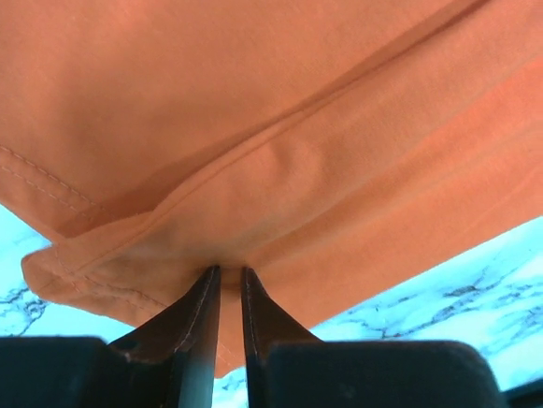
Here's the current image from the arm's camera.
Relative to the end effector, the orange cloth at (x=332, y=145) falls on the right.
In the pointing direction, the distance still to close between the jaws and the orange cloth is 1.0 cm.
